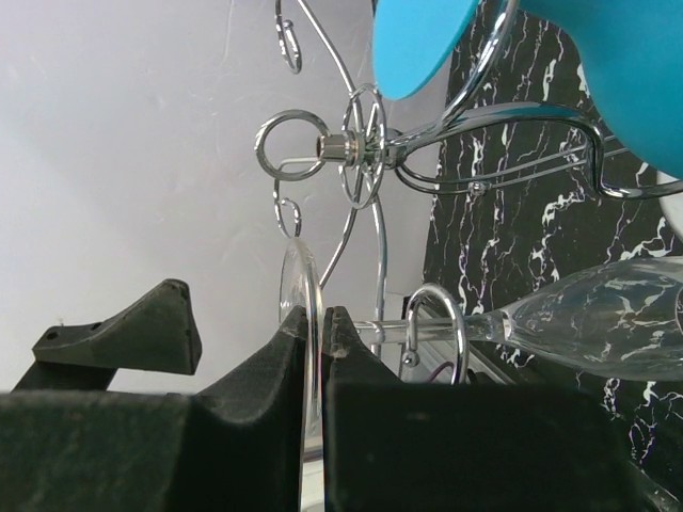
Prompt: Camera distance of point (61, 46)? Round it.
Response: 54cm

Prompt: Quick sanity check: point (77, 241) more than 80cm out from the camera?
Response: nope

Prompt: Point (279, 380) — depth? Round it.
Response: 8cm

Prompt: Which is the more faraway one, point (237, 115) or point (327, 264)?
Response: point (327, 264)

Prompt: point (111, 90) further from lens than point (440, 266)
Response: nope

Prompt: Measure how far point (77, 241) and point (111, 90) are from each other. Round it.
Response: 21cm

